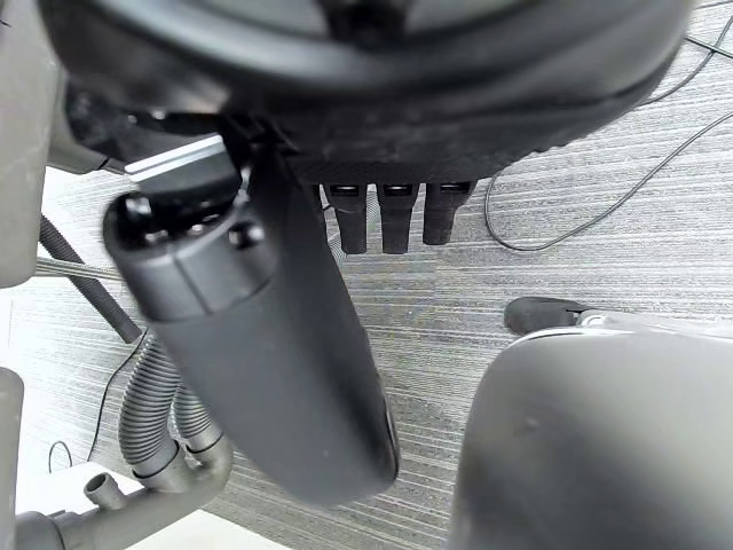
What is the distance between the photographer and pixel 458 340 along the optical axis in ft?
1.969

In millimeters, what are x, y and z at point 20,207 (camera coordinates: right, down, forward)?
(-174, -37, 170)

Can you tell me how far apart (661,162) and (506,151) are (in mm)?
605

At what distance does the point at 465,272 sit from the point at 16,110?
559mm

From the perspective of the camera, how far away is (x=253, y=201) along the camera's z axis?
5.0 centimetres

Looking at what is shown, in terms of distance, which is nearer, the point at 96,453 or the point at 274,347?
the point at 274,347

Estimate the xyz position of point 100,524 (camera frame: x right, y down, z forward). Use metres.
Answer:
(-0.241, 0.217, 0.306)

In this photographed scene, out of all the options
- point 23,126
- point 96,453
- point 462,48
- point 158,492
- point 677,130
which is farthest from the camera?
point 96,453

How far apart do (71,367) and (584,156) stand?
1422 mm

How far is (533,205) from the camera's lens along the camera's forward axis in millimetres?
566

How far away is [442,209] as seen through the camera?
139 millimetres

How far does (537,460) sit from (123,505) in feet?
1.293

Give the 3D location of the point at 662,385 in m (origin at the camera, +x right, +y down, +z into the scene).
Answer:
(0.088, 0.031, 0.103)

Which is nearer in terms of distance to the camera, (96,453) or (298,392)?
(298,392)

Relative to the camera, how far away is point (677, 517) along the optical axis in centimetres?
7.8

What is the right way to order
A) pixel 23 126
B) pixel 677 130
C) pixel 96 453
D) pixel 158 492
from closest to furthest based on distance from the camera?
pixel 23 126 → pixel 158 492 → pixel 677 130 → pixel 96 453

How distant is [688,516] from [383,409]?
0.074 metres

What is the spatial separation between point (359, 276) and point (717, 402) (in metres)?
0.602

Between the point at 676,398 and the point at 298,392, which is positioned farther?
the point at 676,398

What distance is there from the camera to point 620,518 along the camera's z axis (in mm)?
82

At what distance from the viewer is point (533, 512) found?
92 millimetres

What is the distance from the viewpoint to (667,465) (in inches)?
3.42

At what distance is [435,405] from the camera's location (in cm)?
60.5
